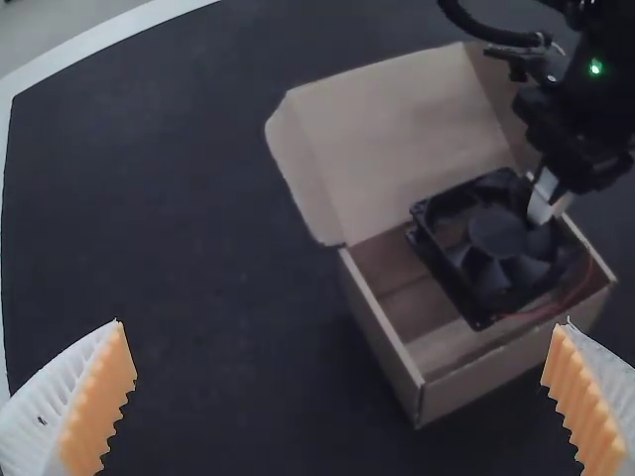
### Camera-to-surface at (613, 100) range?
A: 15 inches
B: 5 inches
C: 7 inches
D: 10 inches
D

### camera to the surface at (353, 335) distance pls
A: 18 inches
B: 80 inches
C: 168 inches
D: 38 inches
A

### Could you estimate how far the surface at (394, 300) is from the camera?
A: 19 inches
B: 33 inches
A

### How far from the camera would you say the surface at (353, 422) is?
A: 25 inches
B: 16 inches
B

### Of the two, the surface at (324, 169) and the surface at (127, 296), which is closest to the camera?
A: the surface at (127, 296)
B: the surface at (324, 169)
B

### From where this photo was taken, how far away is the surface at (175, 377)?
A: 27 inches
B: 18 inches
B

